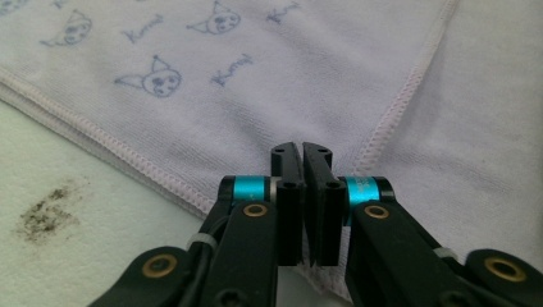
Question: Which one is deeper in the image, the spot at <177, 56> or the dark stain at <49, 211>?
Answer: The spot at <177, 56>.

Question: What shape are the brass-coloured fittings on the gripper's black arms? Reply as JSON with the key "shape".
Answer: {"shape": "round"}

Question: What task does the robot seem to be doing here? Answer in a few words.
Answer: Folding or handling a towel

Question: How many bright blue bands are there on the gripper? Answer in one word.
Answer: Two

